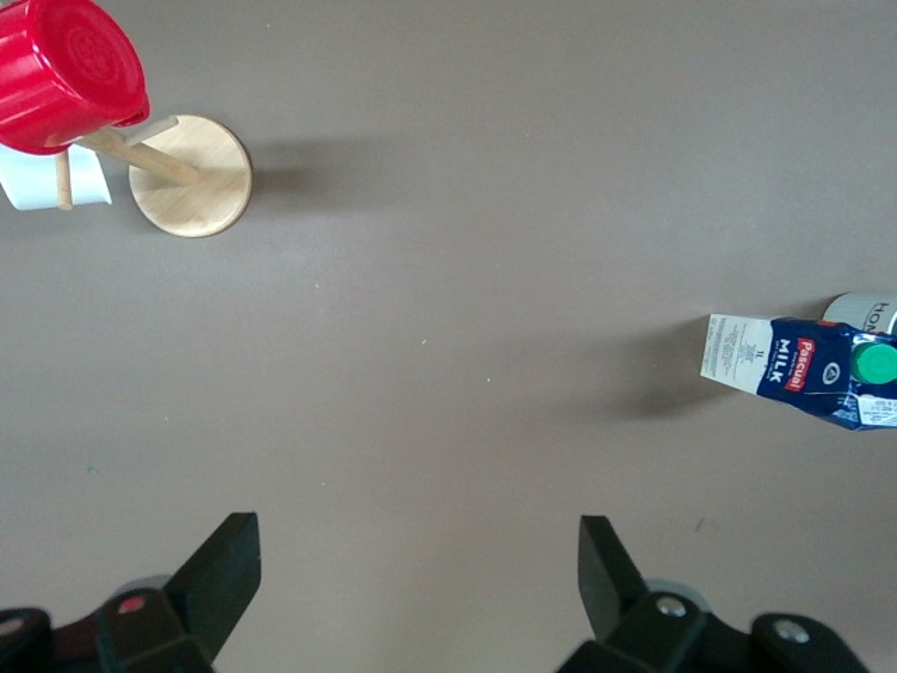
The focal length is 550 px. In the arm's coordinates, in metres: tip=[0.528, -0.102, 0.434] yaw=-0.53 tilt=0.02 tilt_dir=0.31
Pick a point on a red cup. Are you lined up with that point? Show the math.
Red cup: pixel (67, 69)
Where the gripper would land: (438, 370)
Gap right in the image ≈ -0.186 m
Gap up in the image ≈ 0.201 m
Image right, in the arm's axes = (cos(yaw), sin(yaw)) = (cos(-0.53), sin(-0.53)) = (0.863, -0.506)
Image up, in the arm's axes = (-sin(yaw), cos(yaw)) = (0.506, 0.863)
Move = gap right × image right + gap up × image up = -0.186 × (0.863, -0.506) + 0.201 × (0.506, 0.863) = (-0.059, 0.268) m
New position = tip + move = (0.528, -0.102) + (-0.059, 0.268) = (0.469, 0.166) m
Distance to move = √((-0.059)² + 0.268²) = 0.274 m
Lined up (within 0.02 m)? 0.274 ≥ 0.02, so no
